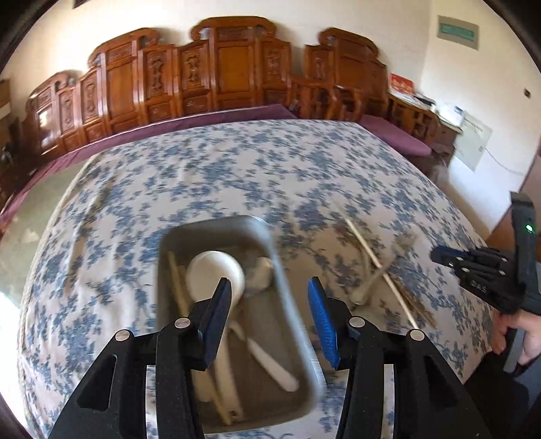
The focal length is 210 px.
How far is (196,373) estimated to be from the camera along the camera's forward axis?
14.8 centimetres

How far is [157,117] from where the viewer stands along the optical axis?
1.023 meters

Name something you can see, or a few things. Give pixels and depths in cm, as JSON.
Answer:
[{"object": "white spoon", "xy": [267, 359], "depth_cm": 17.0}, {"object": "white ladle", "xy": [209, 271], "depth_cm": 20.1}, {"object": "grey tray", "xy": [270, 328], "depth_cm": 19.7}]

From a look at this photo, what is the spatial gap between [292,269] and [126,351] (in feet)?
0.702

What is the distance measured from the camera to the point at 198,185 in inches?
14.36

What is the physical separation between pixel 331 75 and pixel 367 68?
0.333 metres

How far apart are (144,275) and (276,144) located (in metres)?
0.415

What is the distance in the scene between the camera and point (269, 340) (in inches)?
7.37

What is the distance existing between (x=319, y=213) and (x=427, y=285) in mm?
208

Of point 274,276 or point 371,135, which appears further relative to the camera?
point 371,135

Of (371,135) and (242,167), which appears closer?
(242,167)

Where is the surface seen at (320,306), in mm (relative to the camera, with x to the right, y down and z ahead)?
(22, 38, 85)

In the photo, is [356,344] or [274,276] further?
[274,276]

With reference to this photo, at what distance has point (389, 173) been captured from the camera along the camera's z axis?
45.2 cm

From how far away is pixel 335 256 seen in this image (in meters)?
0.268

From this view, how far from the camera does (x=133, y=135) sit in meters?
0.904

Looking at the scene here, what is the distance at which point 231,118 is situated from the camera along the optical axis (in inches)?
38.76

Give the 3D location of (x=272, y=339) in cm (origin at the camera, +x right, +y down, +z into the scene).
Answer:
(0.2, 12.1, 18.8)
